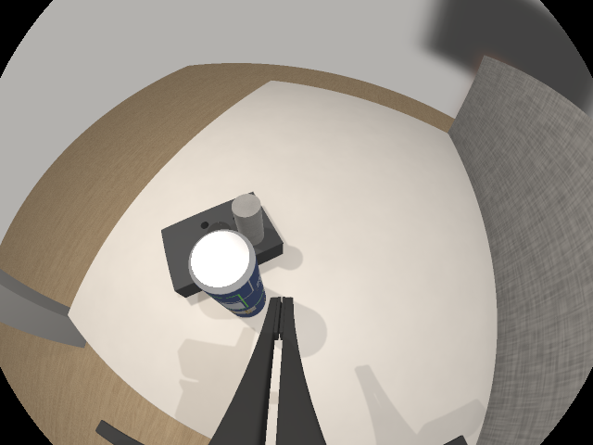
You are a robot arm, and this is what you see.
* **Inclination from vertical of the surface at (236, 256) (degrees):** 90 degrees
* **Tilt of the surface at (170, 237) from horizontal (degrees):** 0 degrees
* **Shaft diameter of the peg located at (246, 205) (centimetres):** 3 cm
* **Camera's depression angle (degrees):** 56 degrees
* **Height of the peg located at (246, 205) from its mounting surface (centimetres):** 6 cm
